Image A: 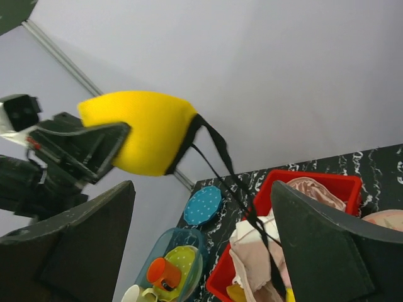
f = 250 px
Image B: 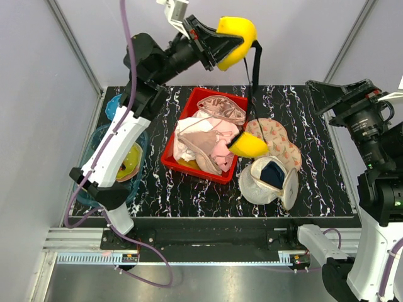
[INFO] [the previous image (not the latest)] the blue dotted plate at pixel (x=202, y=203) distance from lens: 108 cm.
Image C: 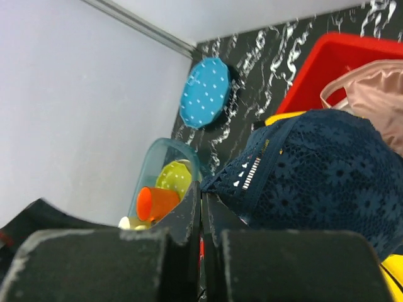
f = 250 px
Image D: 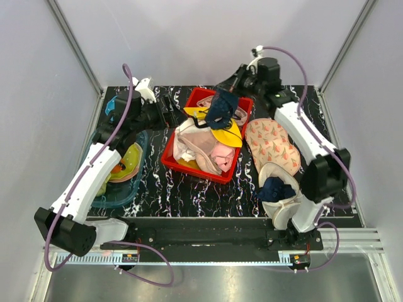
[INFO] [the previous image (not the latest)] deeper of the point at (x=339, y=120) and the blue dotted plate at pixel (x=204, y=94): The blue dotted plate at pixel (x=204, y=94).
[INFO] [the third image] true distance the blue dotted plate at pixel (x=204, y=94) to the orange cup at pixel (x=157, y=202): 32 cm.
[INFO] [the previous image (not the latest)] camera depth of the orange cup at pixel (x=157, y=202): 60 cm.
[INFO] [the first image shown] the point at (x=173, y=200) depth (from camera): 120 cm.
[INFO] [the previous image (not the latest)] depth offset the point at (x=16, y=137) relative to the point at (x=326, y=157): 48 cm.
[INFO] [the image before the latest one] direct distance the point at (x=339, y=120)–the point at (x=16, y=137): 71 cm.
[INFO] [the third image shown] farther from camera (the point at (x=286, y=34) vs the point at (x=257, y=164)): The point at (x=286, y=34).
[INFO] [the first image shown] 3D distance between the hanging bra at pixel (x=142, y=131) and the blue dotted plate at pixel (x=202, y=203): 83 cm.
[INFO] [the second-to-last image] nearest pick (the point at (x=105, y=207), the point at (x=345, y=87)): The point at (x=345, y=87).
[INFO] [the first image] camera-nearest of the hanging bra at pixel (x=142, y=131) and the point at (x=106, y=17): The hanging bra at pixel (x=142, y=131).
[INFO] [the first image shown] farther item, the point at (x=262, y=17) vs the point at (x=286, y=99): The point at (x=286, y=99).
